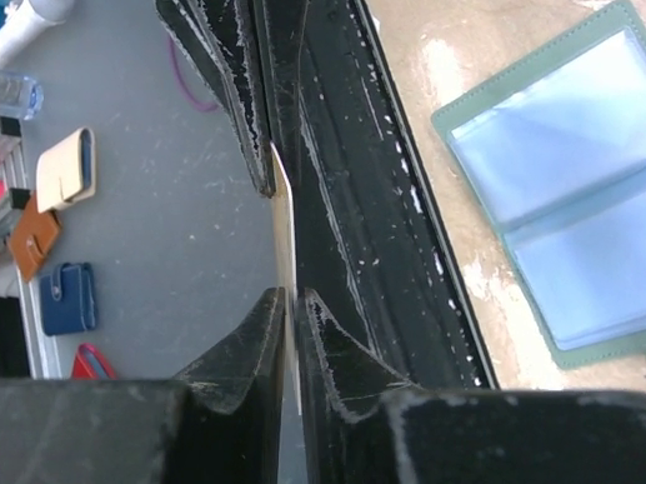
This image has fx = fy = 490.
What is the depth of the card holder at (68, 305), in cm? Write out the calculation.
True size ≈ 7.8 cm
Edges: (63, 264), (71, 332)
Size in the image = √((71 - 63)² + (332 - 264)²) = 68 px
Distance = focal length · true size / size in the image = 490 · 7.8 / 68 = 56.2 cm
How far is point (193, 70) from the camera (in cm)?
44.2
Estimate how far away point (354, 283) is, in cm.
33.7
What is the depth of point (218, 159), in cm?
42.1
